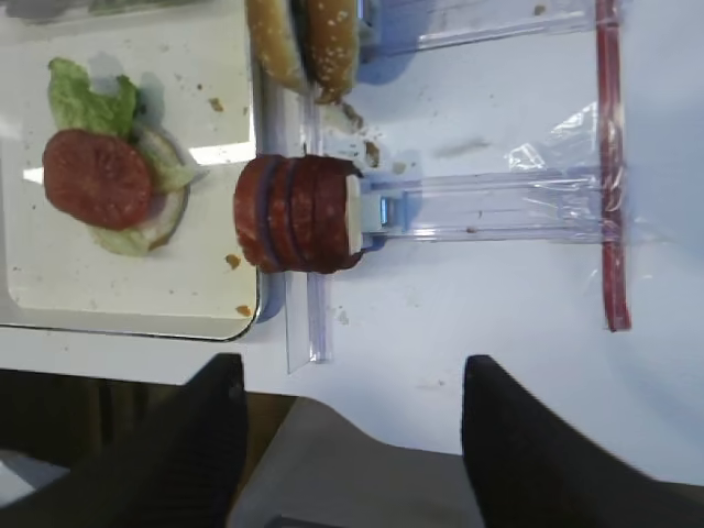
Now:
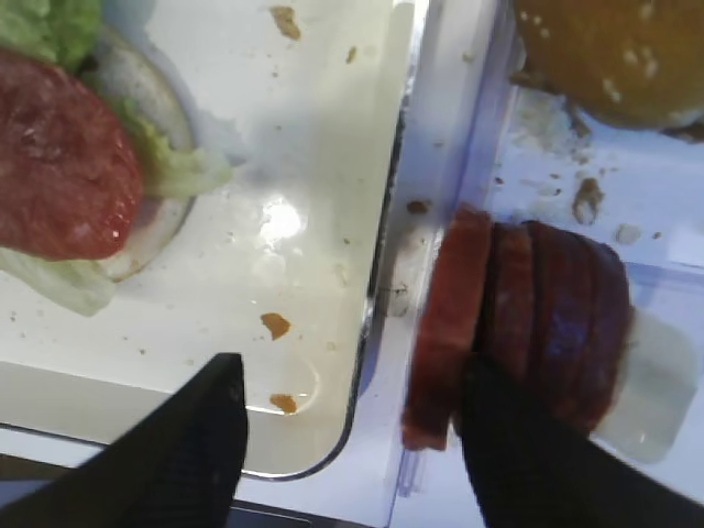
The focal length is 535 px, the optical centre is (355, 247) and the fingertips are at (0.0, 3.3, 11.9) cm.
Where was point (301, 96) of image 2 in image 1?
[227, 136]
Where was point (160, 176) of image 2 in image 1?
[161, 180]
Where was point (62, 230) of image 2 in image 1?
[120, 210]
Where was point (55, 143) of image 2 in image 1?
[116, 170]
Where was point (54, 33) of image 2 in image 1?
[115, 125]
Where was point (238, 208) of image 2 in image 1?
[208, 199]
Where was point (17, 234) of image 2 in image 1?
[103, 219]
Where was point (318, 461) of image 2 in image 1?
[246, 326]
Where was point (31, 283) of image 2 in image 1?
[111, 246]
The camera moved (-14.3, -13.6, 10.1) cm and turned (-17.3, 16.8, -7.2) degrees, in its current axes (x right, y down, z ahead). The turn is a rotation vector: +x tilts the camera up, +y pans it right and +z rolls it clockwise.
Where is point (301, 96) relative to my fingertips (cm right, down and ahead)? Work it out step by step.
Same point in image 1: (227, 136)
Lens distortion: small
With the camera's turn undone = (227, 136) rotated by (17.3, -16.8, 7.2) degrees = (42, -112)
Shift in x = 42 - 301 = -259 px
Pixels from centre = 42 - 355 = -313 px
Depth = (focal length * move right - pixels from centre * move ahead) / shift = (535 * (-14.3) - (-313) * 10.1) / (-259) = (-7650.5 - (-3161.3)) / (-259) = -4489.2 / (-259) = 17.3 cm
Right of the camera = (x - centre x) * depth / focal length = (301 - 355) * 17.3 / 535 = -1.7 cm
Down from the camera = (y - centre y) * depth / focal length = (96 - 247) * 17.3 / 535 = -4.9 cm
Offset = (right, down, depth) - fingertips = (-1.7, -4.9, 17.3) - (0.0, 3.3, 11.9) = (-1.7, -8.2, 5.4) cm
If I closed now, would that point be between the fingertips? no
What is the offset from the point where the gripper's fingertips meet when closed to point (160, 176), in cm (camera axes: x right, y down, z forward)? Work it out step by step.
Same point in image 1: (161, 180)
Lens distortion: small
With the camera's turn undone = (161, 180) rotated by (17.3, -16.8, 7.2) degrees = (-55, -71)
Shift in y = -71 - 176 = -247 px
Pixels from centre = -71 - 247 = -318 px
Depth = (focal length * move down - pixels from centre * move ahead) / shift = (535 * (-13.6) - (-318) * 10.1) / (-247) = (-7276 - (-3211.8)) / (-247) = -4064.2 / (-247) = 16.5 cm
Right of the camera = (x - centre x) * depth / focal length = (160 - 355) * 16.5 / 535 = -6.0 cm
Down from the camera = (y - centre y) * depth / focal length = (176 - 247) * 16.5 / 535 = -2.2 cm
Offset = (right, down, depth) - fingertips = (-6.0, -2.2, 16.5) - (0.0, 3.3, 11.9) = (-6.0, -5.5, 4.6) cm
If I closed now, would that point be between the fingertips? no
